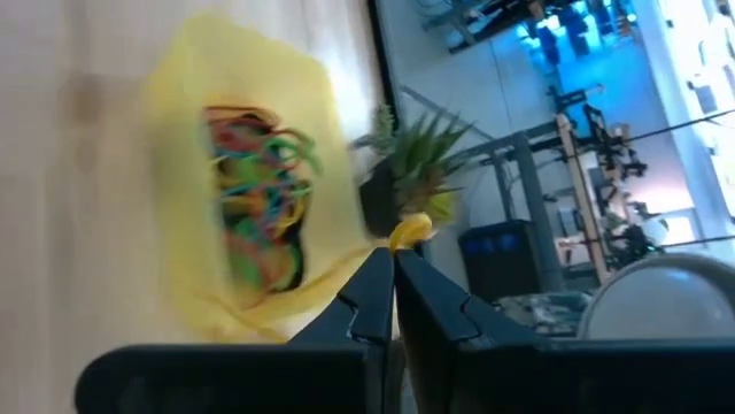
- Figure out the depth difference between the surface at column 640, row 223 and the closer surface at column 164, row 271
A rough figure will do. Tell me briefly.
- Looks like 299 cm.
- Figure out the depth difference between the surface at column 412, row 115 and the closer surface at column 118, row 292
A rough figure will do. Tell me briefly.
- Looks like 239 cm.
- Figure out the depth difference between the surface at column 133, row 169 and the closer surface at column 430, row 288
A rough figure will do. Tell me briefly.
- Looks like 15 cm.
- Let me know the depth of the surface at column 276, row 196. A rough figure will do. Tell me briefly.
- About 27 cm.
